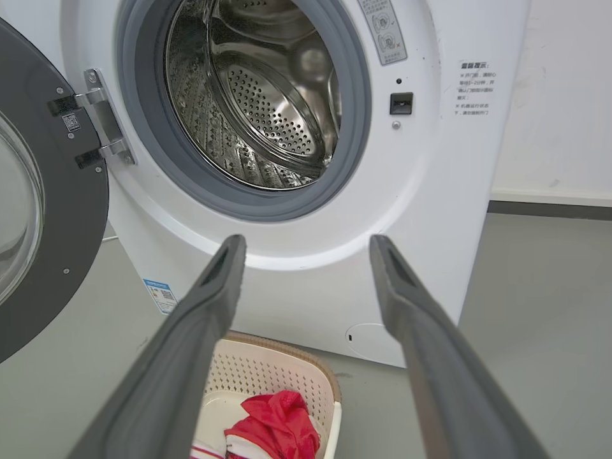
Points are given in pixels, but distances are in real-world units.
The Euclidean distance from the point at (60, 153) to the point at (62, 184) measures 4 cm.
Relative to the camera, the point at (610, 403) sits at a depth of 50 cm.
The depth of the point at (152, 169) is 50 cm.
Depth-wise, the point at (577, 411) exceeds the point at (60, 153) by 9 cm.
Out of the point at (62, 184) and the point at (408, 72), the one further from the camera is the point at (62, 184).
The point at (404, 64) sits 31 cm from the camera.
